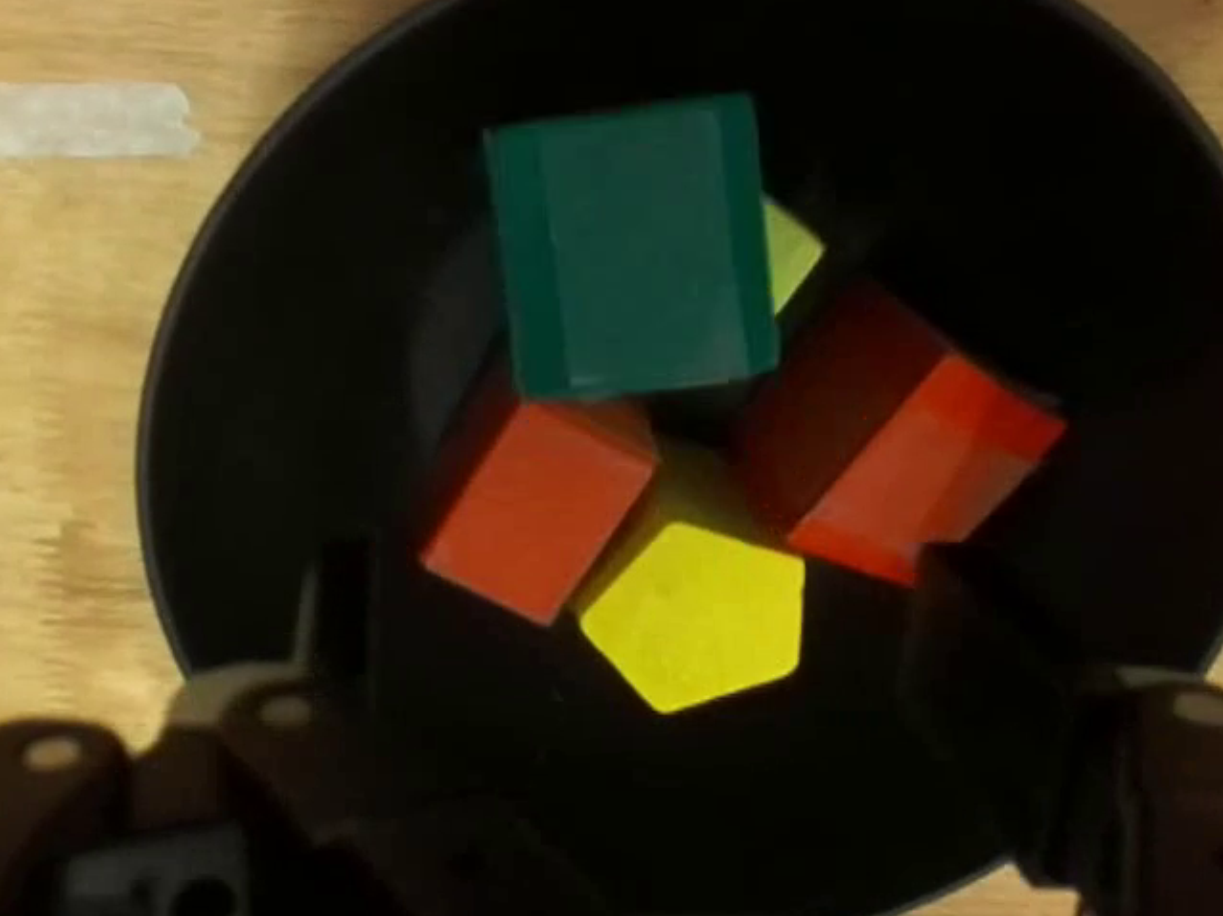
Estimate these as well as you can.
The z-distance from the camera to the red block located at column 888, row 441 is 0.229 meters.
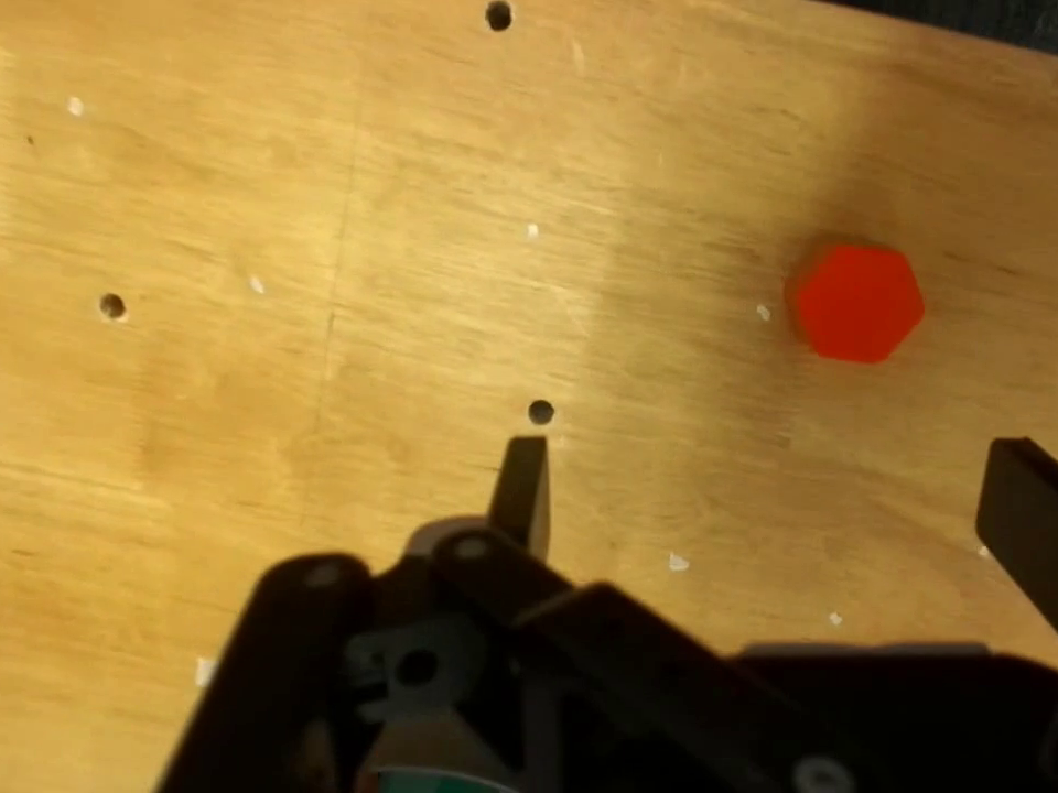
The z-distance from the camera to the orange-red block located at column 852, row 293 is 0.246 meters.
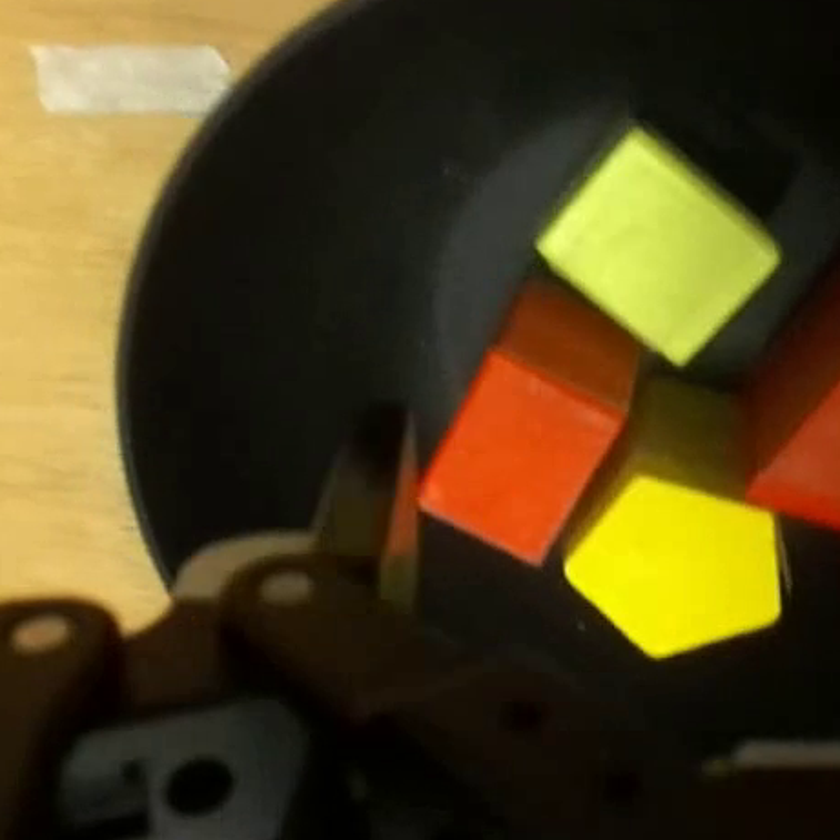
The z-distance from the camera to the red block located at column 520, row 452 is 0.239 meters.
